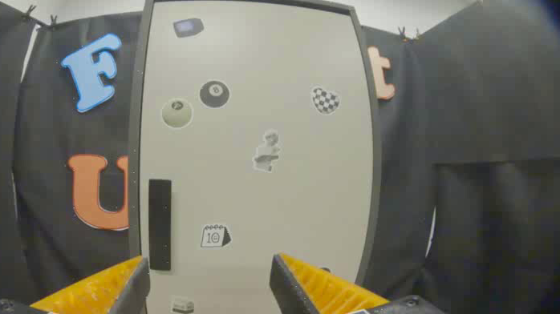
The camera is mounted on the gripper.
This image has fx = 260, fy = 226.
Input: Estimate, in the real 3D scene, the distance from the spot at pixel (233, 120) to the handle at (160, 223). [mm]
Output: 192 millimetres.
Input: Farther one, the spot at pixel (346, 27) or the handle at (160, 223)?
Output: The spot at pixel (346, 27).
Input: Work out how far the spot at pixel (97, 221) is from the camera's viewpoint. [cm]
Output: 79.7 centimetres.
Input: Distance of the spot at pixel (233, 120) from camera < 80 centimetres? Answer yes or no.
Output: Yes.
